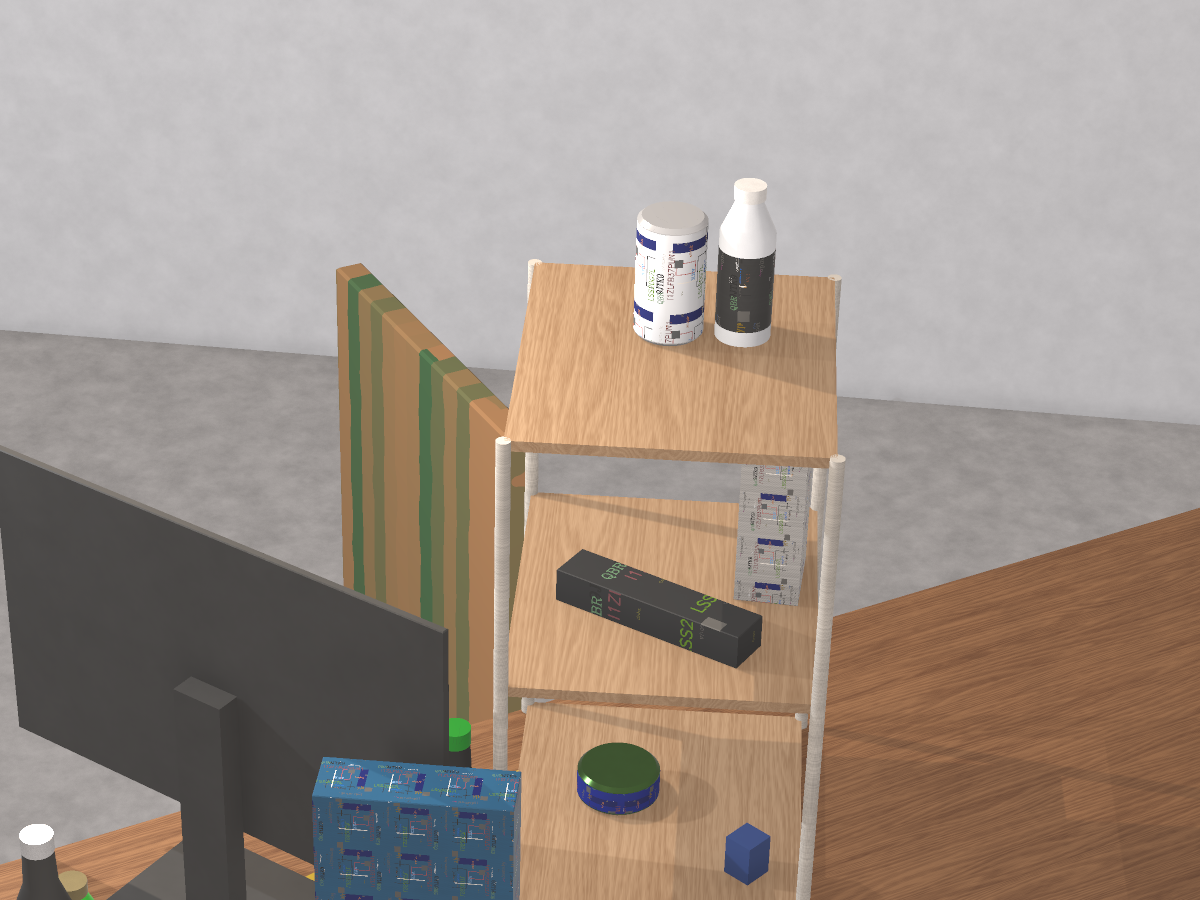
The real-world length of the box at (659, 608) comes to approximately 0.2 m.
